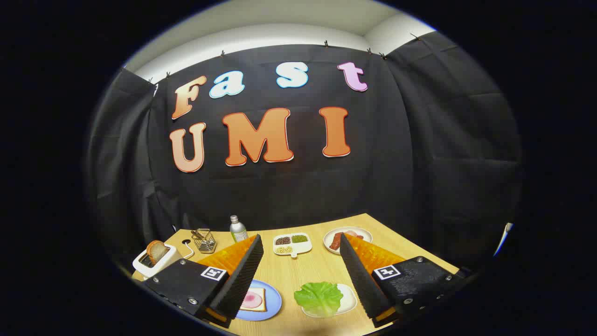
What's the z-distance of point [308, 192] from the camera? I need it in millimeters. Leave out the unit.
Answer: 807
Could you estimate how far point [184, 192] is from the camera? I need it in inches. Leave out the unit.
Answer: 30.2
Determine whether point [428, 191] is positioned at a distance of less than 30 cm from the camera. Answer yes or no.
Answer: No
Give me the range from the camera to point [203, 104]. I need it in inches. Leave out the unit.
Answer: 26.6
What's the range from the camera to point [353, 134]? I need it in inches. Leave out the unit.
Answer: 30.7
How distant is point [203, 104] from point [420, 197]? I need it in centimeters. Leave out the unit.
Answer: 146.3
